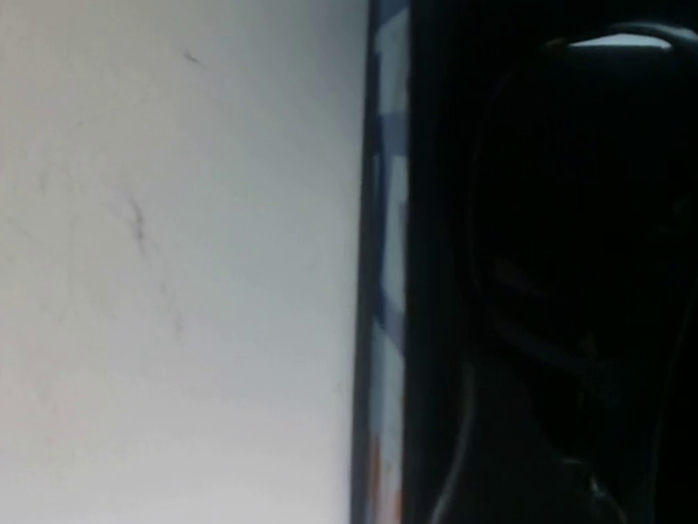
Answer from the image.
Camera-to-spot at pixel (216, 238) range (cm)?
15.7 centimetres
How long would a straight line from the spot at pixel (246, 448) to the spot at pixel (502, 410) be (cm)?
8.6 centimetres
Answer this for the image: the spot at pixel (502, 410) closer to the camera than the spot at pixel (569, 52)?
yes
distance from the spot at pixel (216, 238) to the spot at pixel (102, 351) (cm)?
3.3 centimetres
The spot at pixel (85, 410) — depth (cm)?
15.9 centimetres
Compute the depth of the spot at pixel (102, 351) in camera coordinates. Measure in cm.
15.7 centimetres
